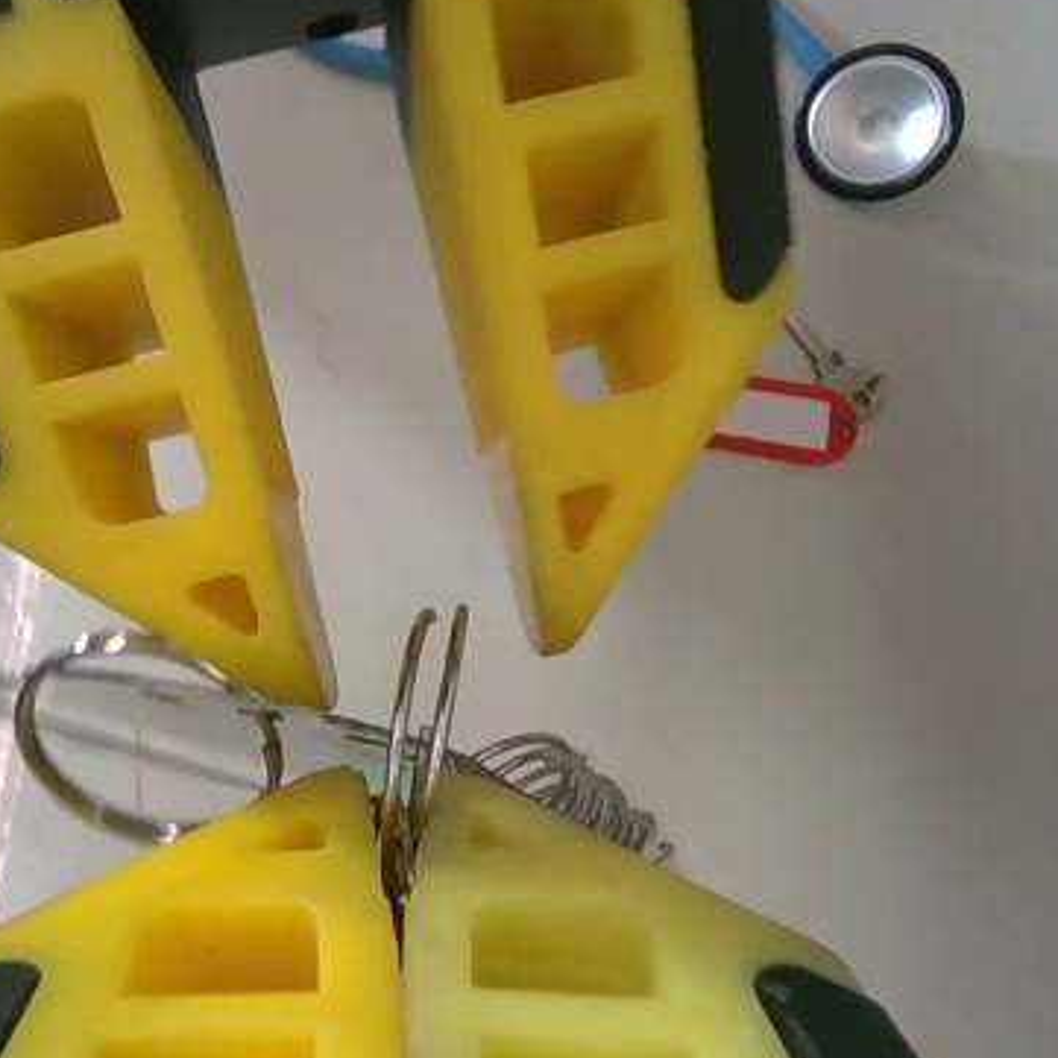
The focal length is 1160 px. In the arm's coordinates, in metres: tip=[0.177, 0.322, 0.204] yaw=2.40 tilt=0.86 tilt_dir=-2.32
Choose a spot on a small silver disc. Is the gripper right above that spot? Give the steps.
Small silver disc: at (877, 121)
Where the gripper would land: (383, 880)
Gap right in the picture ≈ 0.142 m
Gap up in the picture ≈ 0.205 m
Picture right, in the arm's axes = (cos(yaw), sin(yaw)) = (cos(2.40), sin(2.40)) = (-0.737, 0.675)
Picture up, in the arm's axes = (-sin(yaw), cos(yaw)) = (-0.675, -0.737)
Move = gap right · picture right + gap up · picture up = 0.142 · (-0.737, 0.675) + 0.205 · (-0.675, -0.737) = (-0.243, -0.055) m
Target = tip + move = (0.177, 0.322) + (-0.243, -0.055) = (-0.066, 0.267) m
Length of the move = √((-0.243)² + (-0.055)²) = 0.249 m
Lined up (within 0.02 m)? 0.249 ≥ 0.02, so no
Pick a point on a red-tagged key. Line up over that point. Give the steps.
Red-tagged key: at (783, 423)
Where the gripper would land: (383, 880)
Gap right in the picture ≈ 0.107 m
Gap up in the picture ≈ 0.114 m
Picture right, in the arm's axes = (cos(yaw), sin(yaw)) = (cos(2.40), sin(2.40)) = (-0.737, 0.675)
Picture up, in the arm's axes = (-sin(yaw), cos(yaw)) = (-0.675, -0.737)
Move = gap right · picture right + gap up · picture up = 0.107 · (-0.737, 0.675) + 0.114 · (-0.675, -0.737) = (-0.156, -0.012) m
Target = tip + move = (0.177, 0.322) + (-0.156, -0.012) = (0.021, 0.310) m
Length of the move = √((-0.156)² + (-0.012)²) = 0.156 m
Lined up to begin with (within 0.02 m)? 0.156 ≥ 0.02, so no
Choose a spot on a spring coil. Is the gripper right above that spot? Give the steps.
Spring coil: at (575, 772)
Where the gripper would land: (383, 880)
Gap right in the picture ≈ 0.046 m
Gap up in the picture ≈ 0.024 m
Picture right, in the arm's axes = (cos(yaw), sin(yaw)) = (cos(2.40), sin(2.40)) = (-0.737, 0.675)
Picture up, in the arm's axes = (-sin(yaw), cos(yaw)) = (-0.675, -0.737)
Move = gap right · picture right + gap up · picture up = 0.046 · (-0.737, 0.675) + 0.024 · (-0.675, -0.737) = (-0.050, 0.013) m
Target = tip + move = (0.177, 0.322) + (-0.050, 0.013) = (0.127, 0.335) m
Length of the move = √((-0.050)² + 0.013²) = 0.052 m
Lined up (within 0.02 m)? 0.052 ≥ 0.02, so no
